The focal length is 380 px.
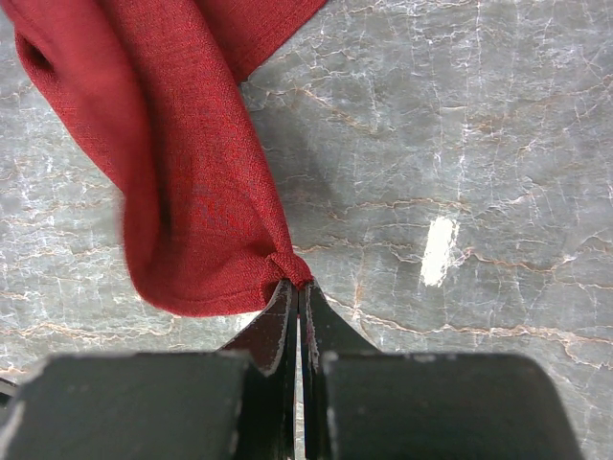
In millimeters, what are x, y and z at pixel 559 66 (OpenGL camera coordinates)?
(121, 78, -176)

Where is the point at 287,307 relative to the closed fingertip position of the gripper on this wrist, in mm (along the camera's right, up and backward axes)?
(-3, -1, 42)

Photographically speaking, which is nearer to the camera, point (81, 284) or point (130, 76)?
point (130, 76)

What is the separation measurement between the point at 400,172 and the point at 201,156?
4.24 inches

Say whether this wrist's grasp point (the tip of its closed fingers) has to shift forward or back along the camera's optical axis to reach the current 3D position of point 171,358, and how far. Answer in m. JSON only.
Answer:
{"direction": "back", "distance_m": 0.115}

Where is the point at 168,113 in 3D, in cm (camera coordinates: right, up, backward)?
(-7.6, 6.5, -20.7)

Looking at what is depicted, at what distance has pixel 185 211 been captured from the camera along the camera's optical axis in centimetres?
20.9

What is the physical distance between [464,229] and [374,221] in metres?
0.047

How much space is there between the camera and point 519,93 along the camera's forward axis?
0.182m

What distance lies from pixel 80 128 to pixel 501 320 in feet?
0.857

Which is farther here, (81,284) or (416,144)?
(81,284)

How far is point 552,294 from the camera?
7.48 inches

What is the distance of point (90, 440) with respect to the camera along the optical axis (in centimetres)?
3.0

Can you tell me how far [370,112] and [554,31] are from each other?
0.302ft

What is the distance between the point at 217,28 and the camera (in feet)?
0.670

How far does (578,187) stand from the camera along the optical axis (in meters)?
0.181

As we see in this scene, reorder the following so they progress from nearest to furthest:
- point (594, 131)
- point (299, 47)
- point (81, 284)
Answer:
point (594, 131)
point (299, 47)
point (81, 284)

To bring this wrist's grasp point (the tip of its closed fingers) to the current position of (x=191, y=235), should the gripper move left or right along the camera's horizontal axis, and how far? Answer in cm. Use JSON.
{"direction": "left", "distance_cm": 6.1}

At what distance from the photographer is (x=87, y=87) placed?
20.9 cm

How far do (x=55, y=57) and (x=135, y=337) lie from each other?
0.183 m

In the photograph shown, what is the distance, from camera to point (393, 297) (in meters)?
0.211

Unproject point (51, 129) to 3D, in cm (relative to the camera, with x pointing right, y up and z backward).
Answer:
(-17.5, 7.0, -25.5)

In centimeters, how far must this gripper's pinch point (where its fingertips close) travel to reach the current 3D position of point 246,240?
5.5

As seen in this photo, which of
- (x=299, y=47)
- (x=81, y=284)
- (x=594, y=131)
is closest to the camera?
(x=594, y=131)

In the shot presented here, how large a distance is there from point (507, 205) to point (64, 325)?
0.305 m

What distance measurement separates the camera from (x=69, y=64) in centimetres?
21.1
